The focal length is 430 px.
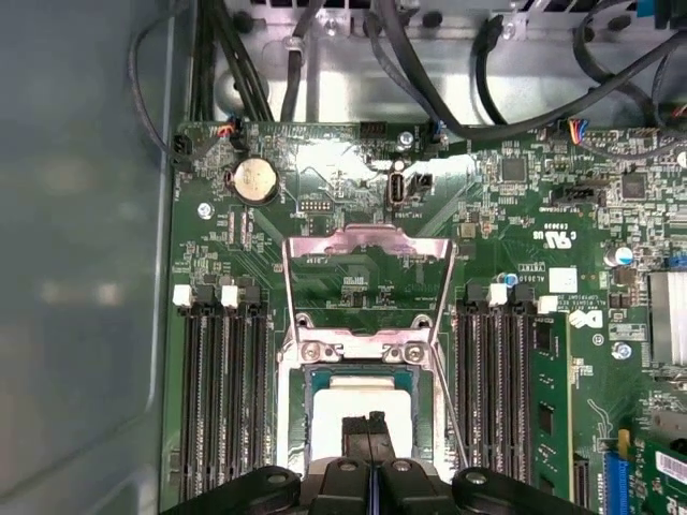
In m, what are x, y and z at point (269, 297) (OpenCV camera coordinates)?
(-0.033, 0.017, 0.198)

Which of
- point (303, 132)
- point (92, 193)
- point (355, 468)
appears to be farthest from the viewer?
point (303, 132)

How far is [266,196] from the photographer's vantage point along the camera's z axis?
0.196m

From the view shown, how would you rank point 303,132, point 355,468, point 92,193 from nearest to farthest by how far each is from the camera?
1. point 355,468
2. point 92,193
3. point 303,132

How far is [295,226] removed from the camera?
0.658 feet

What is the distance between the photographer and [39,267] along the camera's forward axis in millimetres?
118

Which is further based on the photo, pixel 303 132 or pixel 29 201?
pixel 303 132

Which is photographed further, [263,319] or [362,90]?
[362,90]

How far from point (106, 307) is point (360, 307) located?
0.104 meters

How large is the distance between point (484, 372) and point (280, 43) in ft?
0.644

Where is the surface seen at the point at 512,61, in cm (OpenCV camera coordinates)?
(9.0, -10.5, 22.2)

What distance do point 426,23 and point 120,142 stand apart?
163 mm

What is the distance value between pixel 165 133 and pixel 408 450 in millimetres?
179

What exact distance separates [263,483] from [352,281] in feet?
0.364

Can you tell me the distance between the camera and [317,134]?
205 millimetres

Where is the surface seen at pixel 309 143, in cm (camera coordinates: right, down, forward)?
(-1.5, -5.7, 20.4)

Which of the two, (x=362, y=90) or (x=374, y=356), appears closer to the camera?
(x=374, y=356)

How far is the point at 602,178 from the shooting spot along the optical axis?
0.666ft

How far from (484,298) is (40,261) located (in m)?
0.165

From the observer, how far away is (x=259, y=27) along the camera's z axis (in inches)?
8.95

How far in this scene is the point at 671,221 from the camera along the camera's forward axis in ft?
0.660

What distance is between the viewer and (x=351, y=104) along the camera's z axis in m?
0.221

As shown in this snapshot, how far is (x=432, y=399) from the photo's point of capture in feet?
0.627
